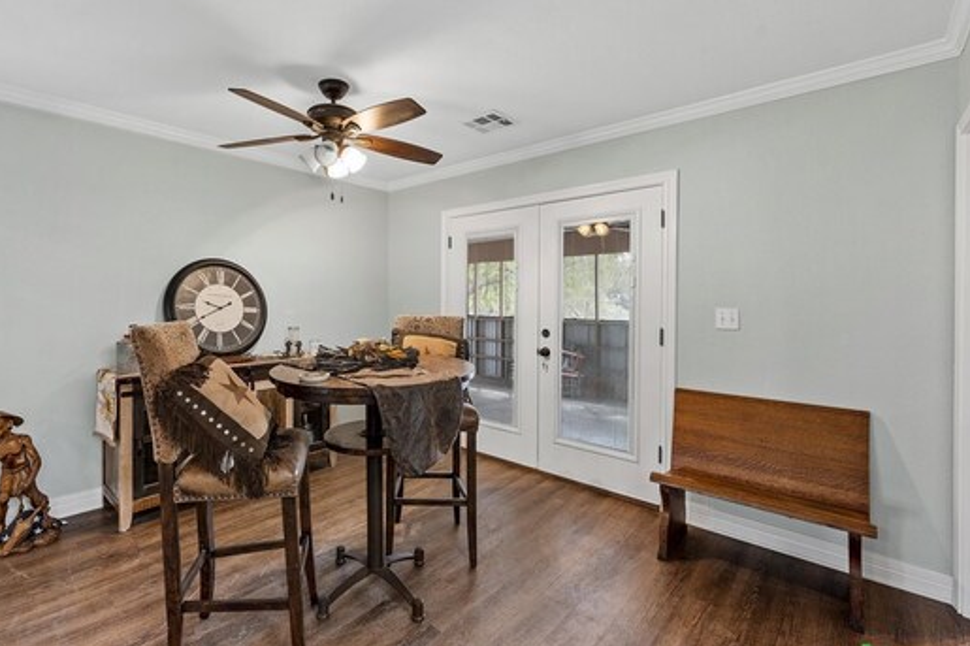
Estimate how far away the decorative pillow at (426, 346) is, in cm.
308.0
